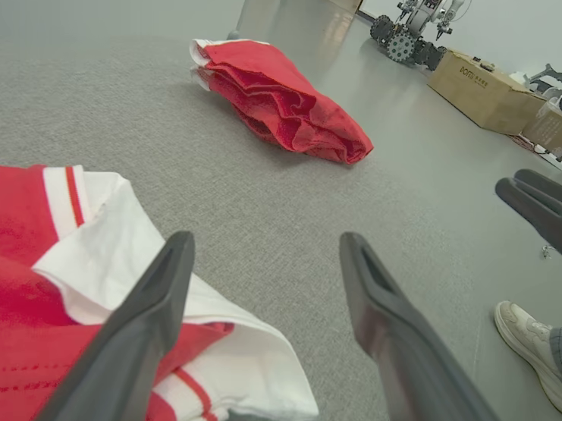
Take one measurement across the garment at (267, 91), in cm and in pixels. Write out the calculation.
Actual size ≈ 16.1 cm
Opposite edges: (210, 41), (348, 163)
Apparent size = √((348 - 210)² + (163 - 41)²) = 184 px
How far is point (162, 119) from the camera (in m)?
0.281
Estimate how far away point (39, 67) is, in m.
0.267
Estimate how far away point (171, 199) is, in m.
0.221
